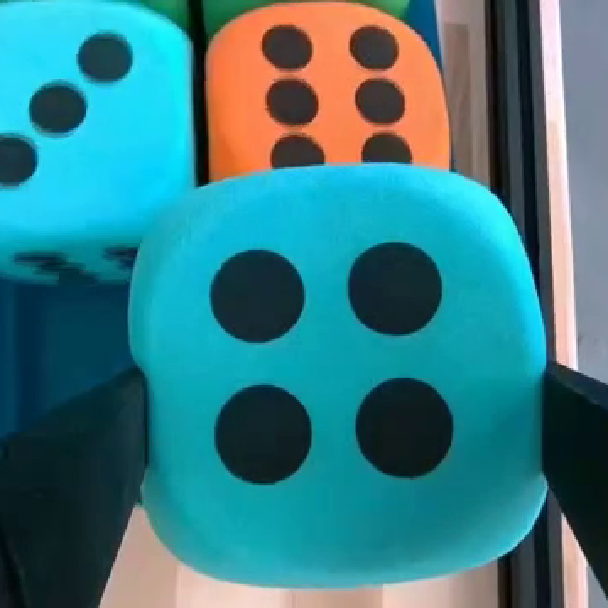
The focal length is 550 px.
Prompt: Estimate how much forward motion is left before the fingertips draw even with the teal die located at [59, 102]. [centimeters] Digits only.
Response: 8

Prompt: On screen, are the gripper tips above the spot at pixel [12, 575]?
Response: yes

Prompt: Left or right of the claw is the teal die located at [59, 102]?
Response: left

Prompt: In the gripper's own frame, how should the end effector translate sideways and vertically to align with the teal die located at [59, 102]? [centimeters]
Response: 8 to the left; 5 up

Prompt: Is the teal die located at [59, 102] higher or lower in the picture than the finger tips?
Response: higher

